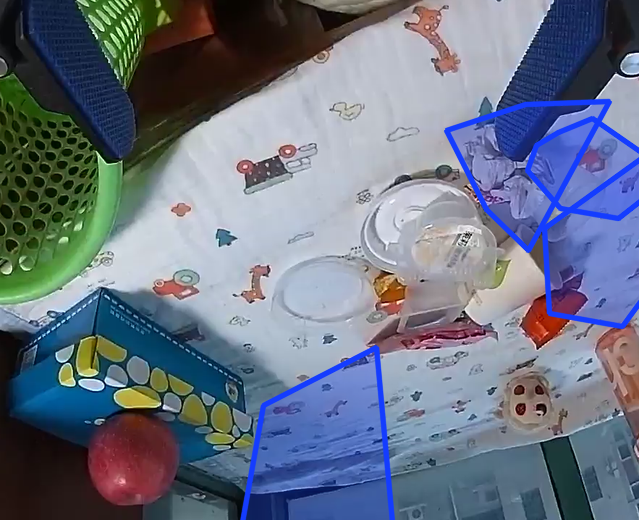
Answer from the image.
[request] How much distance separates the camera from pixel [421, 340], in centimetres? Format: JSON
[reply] {"value_cm": 41.5}
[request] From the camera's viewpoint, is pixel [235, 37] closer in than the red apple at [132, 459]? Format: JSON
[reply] {"value": false}
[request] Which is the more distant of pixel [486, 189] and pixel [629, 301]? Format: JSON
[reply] {"value": "pixel [629, 301]"}
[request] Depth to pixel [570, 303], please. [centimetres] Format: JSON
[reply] {"value_cm": 33.0}
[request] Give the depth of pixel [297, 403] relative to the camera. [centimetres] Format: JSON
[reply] {"value_cm": 57.2}
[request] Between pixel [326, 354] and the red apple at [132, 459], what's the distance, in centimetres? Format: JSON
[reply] {"value_cm": 24.3}
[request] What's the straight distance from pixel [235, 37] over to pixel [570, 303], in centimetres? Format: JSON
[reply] {"value_cm": 44.7}
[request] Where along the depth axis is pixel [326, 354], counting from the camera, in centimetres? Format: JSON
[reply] {"value_cm": 49.1}
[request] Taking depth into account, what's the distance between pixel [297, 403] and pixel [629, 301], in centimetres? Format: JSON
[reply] {"value_cm": 47.9}
